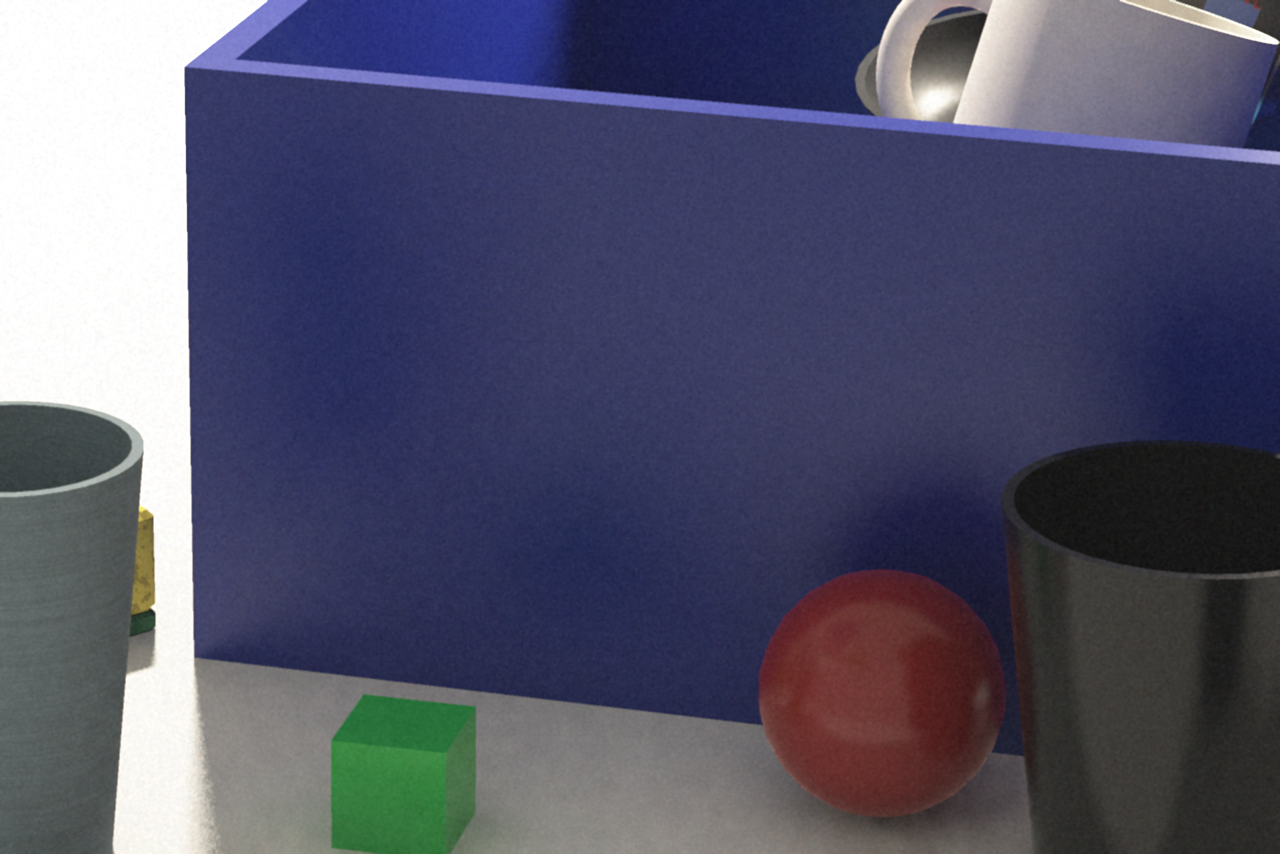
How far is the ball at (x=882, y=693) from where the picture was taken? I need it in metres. 1.172m
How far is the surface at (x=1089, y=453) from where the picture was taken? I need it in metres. 1.160m
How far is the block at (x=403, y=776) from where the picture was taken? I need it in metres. 1.173m
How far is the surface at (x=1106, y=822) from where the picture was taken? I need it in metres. 1.120m
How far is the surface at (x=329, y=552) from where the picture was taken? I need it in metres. 1.275m
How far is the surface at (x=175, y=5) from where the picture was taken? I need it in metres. 1.931m
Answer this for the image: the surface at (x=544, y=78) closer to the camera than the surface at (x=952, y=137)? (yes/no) no
